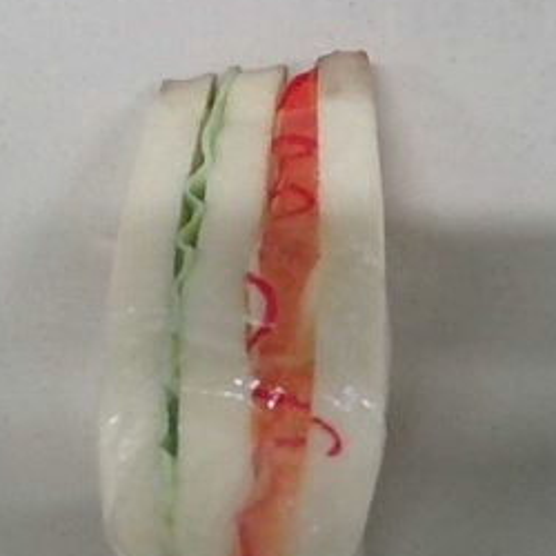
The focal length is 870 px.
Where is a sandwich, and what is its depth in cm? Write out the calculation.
Pixel: (243, 417)
Endpoints: (99, 436), (383, 451)
Size in the image = sqrt((383 - 99)^2 + (451 - 436)^2) = 284 px
Real size: about 4.3 cm
Distance = focal length * real size / size in the image = 870 * 4.3 / 284 = 13.2 cm
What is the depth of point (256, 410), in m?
0.13
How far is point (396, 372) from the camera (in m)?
0.21
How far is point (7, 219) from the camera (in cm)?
19.9
